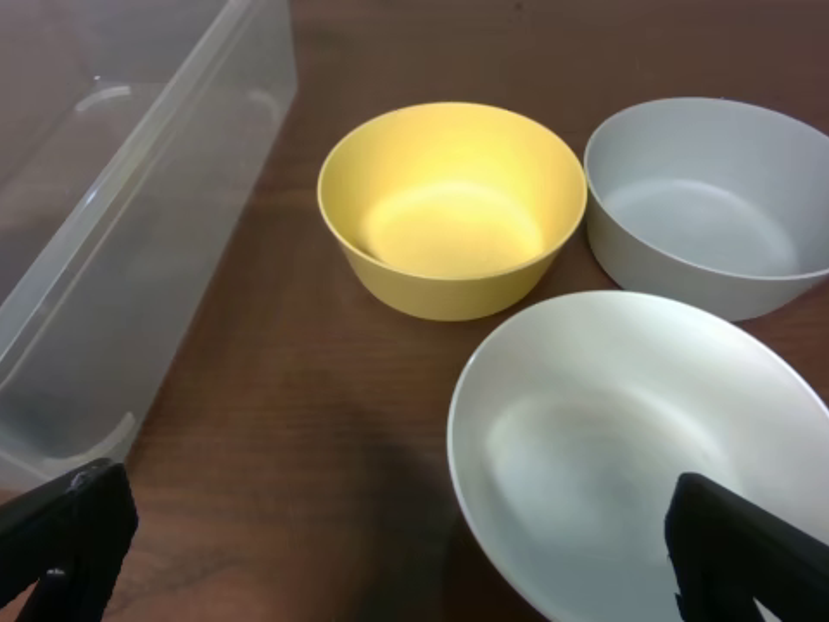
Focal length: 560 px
Question: The gripper needs to line up with the yellow bowl @ (453,192); what side-to-side move does that take?
a) right 3 cm
b) left 3 cm
Answer: a) right 3 cm

Question: What is the lateral distance, with direction, from the gripper tips to the container @ (61,121)?
a) right 23 cm
b) left 23 cm
Answer: b) left 23 cm

Question: In which lateral direction, left or right, does the white bowl @ (622,394) sit relative to the gripper?
a) right
b) left
Answer: a) right

